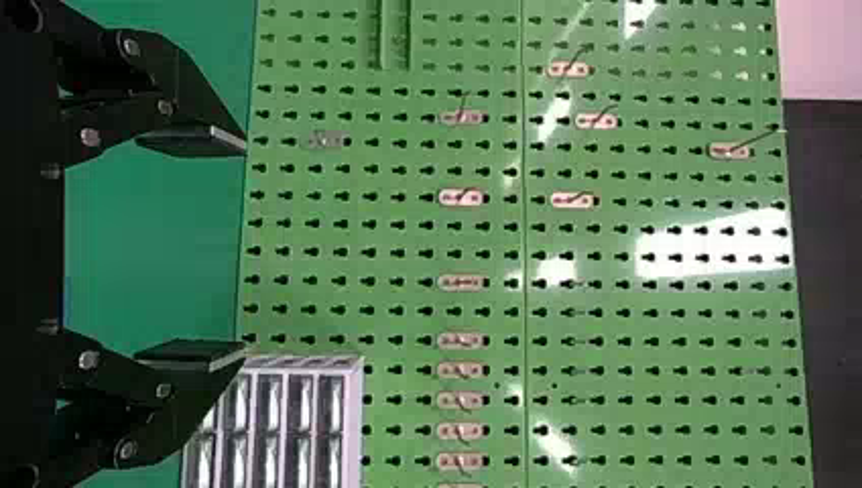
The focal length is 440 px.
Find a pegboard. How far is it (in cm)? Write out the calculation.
Location: (515, 181)
Edge pixels: (242, 244), (791, 244)
Apparent size = 791 - 242 = 549 px
Physical size: about 98.4 cm
Depth = focal length * physical size / apparent size = 440 * 98.4 / 549 = 78.9 cm
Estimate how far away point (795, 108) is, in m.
0.907
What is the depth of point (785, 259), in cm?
79.5
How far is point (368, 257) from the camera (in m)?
0.785
